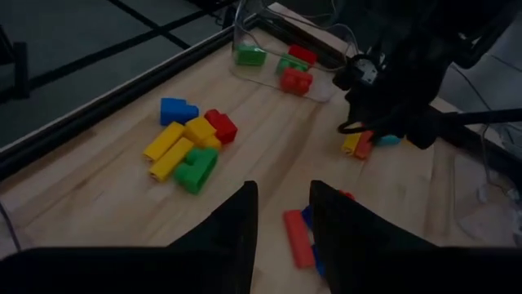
Input: Quick sanity check: is the small yellow plastic brick near (161, 168) closer than 18 centimeters to the end effector tips?
Output: no
Input: Up or down relative to the camera picture to get the arm pointing at the red bar near (294, 221)?
Output: down
Input: Say whether the arm needs to shift left or right to align with the long yellow block near (352, 140).
Output: right
Input: how much further forward from the gripper tips to the long yellow block near (352, 140)
Output: 39.6 centimeters
